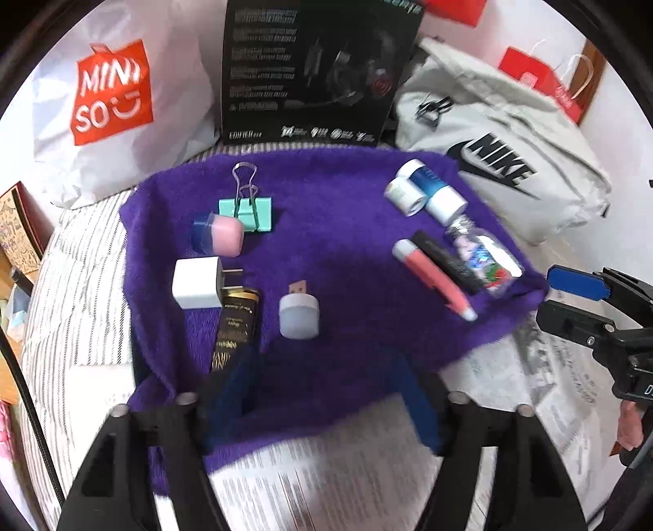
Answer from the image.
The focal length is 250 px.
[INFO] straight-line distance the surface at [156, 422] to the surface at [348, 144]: 34.9 cm
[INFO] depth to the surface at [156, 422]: 6.0 cm
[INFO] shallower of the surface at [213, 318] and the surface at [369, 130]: The surface at [213, 318]
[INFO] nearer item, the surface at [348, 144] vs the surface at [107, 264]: The surface at [107, 264]
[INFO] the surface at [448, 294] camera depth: 18.0 cm
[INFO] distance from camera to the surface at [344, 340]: 15.8 cm
